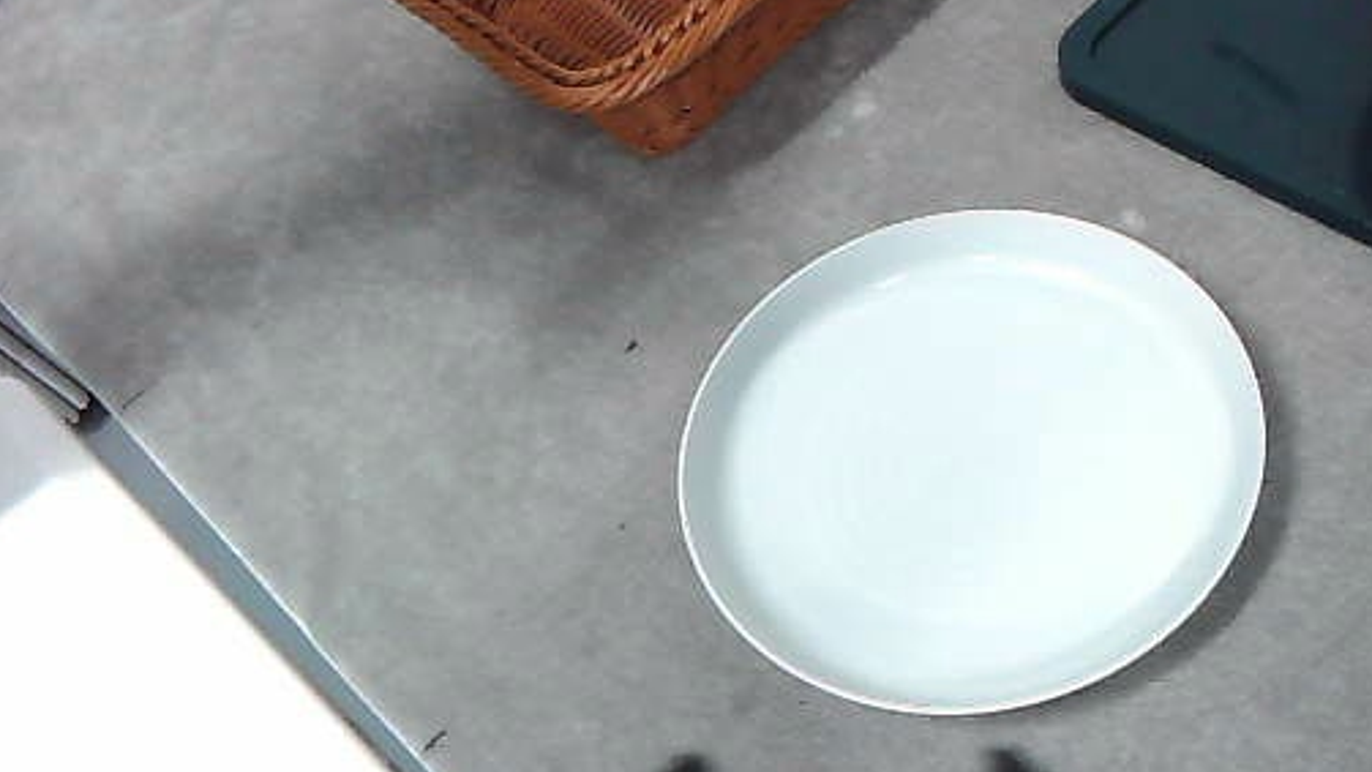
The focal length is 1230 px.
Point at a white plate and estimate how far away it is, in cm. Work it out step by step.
Location: (969, 478)
Edges: (680, 462), (1261, 462)
Span in pixels = 1261 - 680 = 581 px
True span ≈ 18.3 cm
Distance = focal length * true span / span in pixels = 1230 * 18.3 / 581 = 38.7 cm
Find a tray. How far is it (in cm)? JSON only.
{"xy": [1236, 47], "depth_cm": 45.9}
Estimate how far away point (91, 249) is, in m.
0.554
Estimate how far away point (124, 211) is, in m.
0.563
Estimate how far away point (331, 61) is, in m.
0.583
